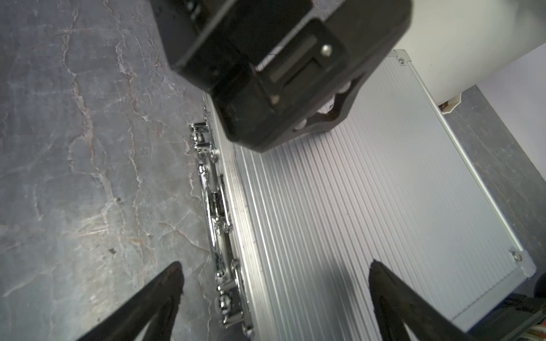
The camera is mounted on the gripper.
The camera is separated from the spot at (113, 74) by 17.2 cm.
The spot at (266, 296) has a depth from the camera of 8.6 cm.
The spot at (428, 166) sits 14.2 cm from the camera.
